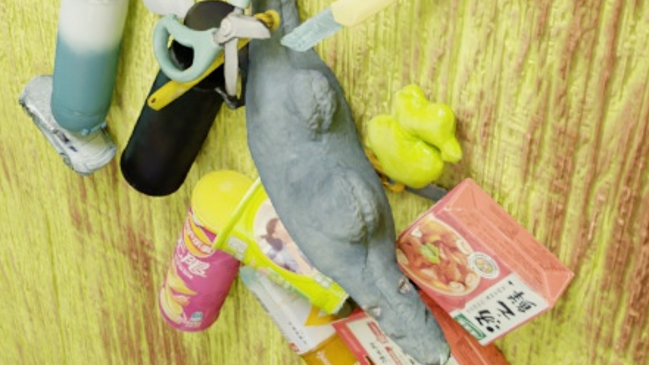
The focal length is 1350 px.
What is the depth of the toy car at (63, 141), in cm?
141.5
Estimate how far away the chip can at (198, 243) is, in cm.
134.5
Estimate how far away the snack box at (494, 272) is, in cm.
109.1
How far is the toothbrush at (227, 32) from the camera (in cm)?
111.0
